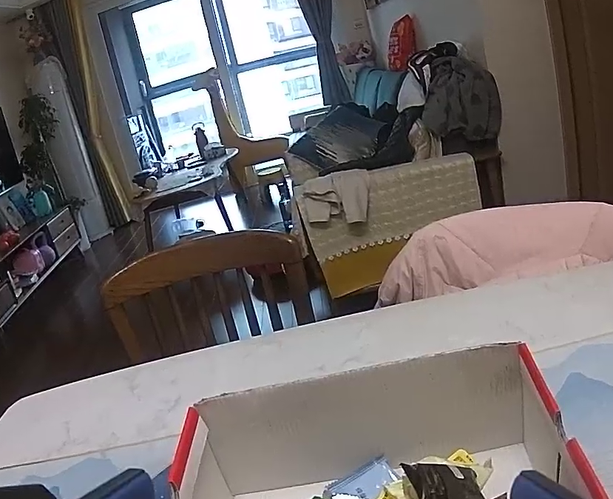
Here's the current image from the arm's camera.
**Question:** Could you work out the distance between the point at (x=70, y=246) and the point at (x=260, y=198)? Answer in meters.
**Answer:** Around 1.636 meters, point to point.

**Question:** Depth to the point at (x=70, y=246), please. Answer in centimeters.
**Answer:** Its depth is about 428.7 centimeters.

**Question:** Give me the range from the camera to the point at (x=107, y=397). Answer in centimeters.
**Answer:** 69.3 centimeters.

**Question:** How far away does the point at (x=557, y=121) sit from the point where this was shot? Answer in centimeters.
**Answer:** 209.2 centimeters or so.

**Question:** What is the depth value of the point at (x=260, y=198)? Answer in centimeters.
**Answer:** About 463.6 centimeters from the camera.

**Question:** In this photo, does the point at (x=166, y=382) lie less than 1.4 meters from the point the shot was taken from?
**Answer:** Yes

